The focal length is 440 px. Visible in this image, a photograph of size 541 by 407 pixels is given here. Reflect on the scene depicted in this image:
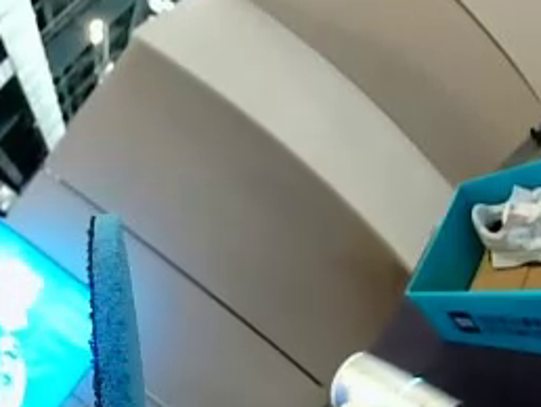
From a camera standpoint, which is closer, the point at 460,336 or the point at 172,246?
the point at 460,336

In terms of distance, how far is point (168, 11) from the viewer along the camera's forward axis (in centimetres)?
182.9

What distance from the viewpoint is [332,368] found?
6.778ft

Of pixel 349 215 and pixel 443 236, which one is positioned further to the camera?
pixel 349 215

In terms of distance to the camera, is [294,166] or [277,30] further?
[277,30]

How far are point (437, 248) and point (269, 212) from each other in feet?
3.575

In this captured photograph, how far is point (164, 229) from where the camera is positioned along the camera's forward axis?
1.869m

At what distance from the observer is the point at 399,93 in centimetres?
231.9

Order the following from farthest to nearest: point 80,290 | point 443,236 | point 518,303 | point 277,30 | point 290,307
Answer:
point 277,30
point 290,307
point 80,290
point 443,236
point 518,303

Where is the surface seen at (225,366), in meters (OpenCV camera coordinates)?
(-0.195, 0.743, 1.931)

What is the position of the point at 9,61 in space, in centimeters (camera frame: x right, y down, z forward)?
(-328.5, -216.5, 510.3)

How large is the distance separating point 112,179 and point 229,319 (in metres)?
0.817

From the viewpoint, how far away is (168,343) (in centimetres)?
186.1

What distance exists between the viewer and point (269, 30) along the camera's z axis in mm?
2143

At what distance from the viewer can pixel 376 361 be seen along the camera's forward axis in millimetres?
590

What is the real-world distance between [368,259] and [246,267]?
54.3 cm

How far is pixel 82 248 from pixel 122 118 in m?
0.599

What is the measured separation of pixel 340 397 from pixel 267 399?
156.4cm

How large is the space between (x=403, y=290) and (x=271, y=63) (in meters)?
1.167

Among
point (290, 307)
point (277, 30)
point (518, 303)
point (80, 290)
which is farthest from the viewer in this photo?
point (277, 30)

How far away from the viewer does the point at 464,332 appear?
2.383 ft

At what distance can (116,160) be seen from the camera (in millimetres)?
1799

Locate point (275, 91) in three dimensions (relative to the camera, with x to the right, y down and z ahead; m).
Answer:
(0.044, -0.495, 1.920)
